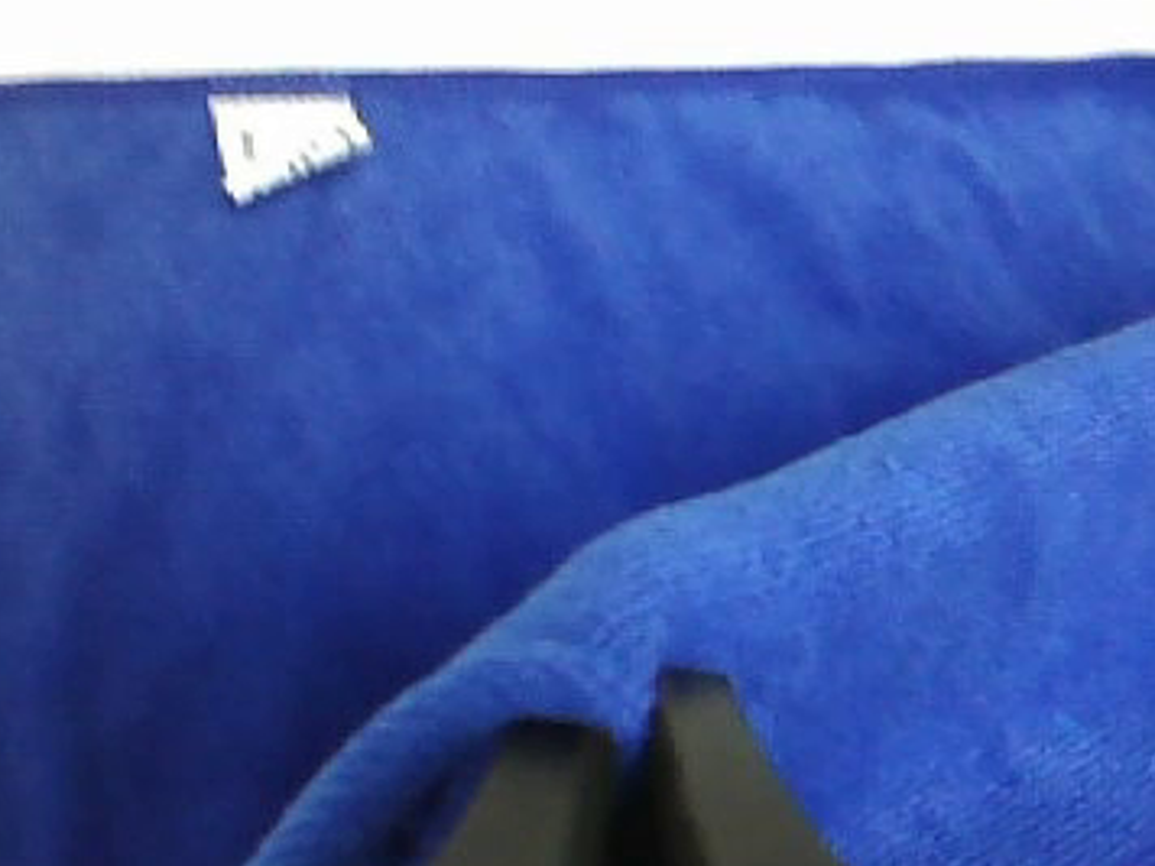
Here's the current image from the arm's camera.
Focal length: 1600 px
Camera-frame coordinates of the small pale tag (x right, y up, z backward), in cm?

(-5.9, 4.1, -28.3)

